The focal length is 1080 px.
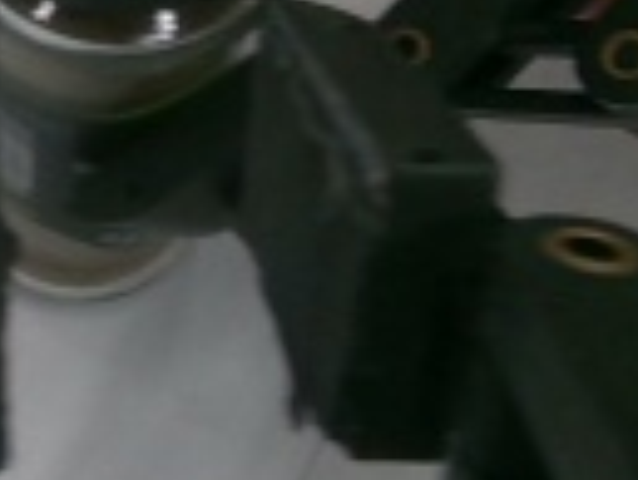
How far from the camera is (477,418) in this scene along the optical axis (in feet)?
0.290

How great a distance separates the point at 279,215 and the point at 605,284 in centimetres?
3.3

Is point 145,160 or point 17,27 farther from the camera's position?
point 145,160

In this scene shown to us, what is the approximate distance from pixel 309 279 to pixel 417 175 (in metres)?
0.018

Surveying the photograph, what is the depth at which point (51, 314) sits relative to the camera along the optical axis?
0.579ft

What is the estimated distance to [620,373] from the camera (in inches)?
2.89

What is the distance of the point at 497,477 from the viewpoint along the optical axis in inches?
3.41

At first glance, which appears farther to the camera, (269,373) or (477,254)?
(269,373)

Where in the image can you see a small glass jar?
[101,126]

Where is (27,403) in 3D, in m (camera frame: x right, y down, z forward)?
(-0.047, 0.027, 0.170)

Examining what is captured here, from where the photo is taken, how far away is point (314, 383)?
9.7cm

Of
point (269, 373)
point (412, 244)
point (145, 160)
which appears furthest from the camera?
point (269, 373)

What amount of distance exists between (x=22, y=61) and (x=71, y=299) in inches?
2.70

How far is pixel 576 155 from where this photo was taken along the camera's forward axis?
0.216 m

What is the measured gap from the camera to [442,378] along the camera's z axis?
3.65 inches

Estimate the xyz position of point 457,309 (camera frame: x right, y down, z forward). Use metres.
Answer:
(0.010, 0.005, 0.089)

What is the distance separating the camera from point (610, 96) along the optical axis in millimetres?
114

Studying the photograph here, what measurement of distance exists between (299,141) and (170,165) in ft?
0.125
